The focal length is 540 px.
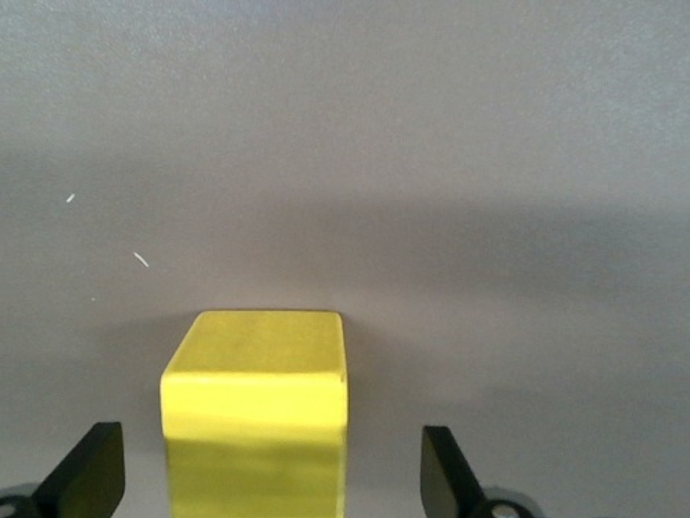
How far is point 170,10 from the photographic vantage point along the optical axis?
16.1 centimetres

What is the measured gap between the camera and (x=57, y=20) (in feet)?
0.52

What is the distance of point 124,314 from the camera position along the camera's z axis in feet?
0.61

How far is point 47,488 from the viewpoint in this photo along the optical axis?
0.374 feet

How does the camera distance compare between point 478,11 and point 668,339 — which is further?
point 668,339

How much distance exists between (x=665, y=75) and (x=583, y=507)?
0.16 m

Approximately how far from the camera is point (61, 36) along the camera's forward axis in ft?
0.53

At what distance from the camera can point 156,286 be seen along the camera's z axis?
7.22 inches

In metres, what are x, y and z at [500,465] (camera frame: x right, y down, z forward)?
(0.058, 0.078, 0.207)

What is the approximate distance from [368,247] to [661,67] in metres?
0.11

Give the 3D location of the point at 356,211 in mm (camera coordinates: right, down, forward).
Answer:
(3, -16, 180)

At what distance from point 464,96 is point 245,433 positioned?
0.398 ft

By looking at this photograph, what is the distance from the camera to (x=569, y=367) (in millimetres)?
198

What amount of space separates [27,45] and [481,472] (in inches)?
8.56

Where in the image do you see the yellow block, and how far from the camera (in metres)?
[256, 429], 0.142 metres

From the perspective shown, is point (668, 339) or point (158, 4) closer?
point (158, 4)

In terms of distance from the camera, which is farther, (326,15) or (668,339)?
(668,339)

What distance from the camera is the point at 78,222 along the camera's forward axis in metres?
0.18
